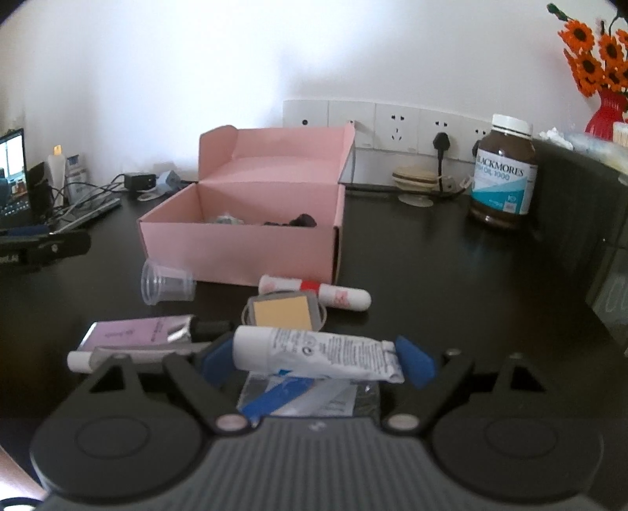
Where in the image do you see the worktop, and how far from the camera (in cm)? (451,283), 25.1 centimetres
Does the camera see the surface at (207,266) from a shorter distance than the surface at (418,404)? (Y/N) N
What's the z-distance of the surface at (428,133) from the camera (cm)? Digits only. 47.4
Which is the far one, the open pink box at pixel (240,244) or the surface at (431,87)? surface at (431,87)
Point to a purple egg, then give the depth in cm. no purple egg visible
